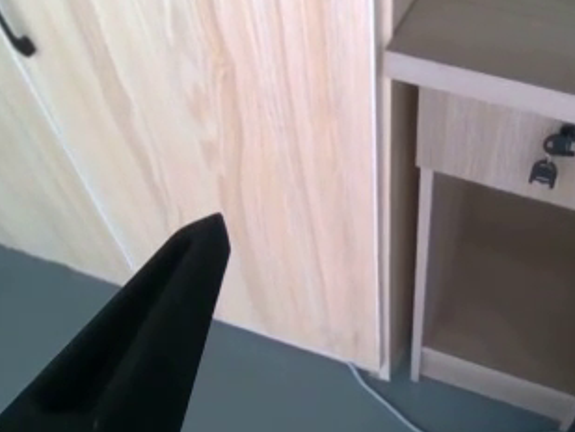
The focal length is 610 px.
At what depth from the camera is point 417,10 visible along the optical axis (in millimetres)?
582

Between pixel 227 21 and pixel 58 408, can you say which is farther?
pixel 227 21

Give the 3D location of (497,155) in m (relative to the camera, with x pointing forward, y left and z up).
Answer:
(0.581, -0.207, 0.060)

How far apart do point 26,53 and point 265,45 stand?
11.82 inches

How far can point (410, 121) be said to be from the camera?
653 millimetres

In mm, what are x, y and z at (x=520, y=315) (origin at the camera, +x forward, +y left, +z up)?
(990, -398, -172)

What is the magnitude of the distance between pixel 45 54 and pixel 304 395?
675 millimetres

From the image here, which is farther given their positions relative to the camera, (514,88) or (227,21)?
(227,21)

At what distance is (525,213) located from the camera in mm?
1118

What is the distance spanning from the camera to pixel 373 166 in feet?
2.166

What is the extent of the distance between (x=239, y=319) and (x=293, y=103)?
519mm

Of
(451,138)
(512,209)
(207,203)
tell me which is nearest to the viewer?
(451,138)

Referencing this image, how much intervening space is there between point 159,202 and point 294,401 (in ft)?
1.458

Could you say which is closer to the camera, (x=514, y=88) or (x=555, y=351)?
(x=514, y=88)

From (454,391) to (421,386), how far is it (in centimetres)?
6.2

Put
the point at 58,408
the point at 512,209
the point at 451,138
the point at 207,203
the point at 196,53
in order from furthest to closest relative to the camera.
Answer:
1. the point at 512,209
2. the point at 207,203
3. the point at 196,53
4. the point at 451,138
5. the point at 58,408

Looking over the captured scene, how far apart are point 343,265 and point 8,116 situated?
1.599ft

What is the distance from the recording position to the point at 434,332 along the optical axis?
98.9 cm

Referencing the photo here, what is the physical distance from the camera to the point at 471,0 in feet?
1.929

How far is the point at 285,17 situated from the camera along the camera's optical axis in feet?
1.885

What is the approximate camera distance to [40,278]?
134.9cm

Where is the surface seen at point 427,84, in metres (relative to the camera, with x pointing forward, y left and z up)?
(0.549, -0.127, 0.118)

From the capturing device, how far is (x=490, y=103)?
1.777 ft
